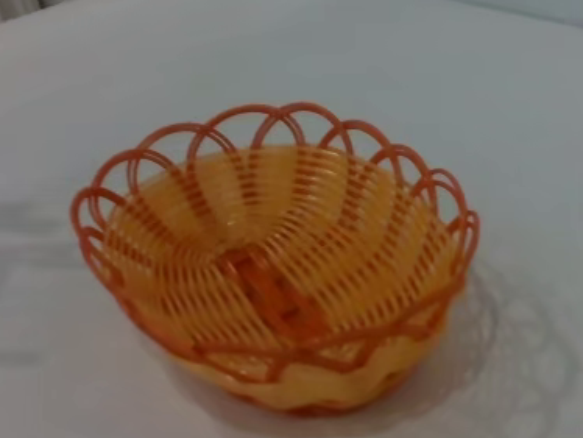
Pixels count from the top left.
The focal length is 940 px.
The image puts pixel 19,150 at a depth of 0.53 meters.
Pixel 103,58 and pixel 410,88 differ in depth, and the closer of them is pixel 410,88.
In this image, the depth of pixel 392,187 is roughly 0.35 meters.
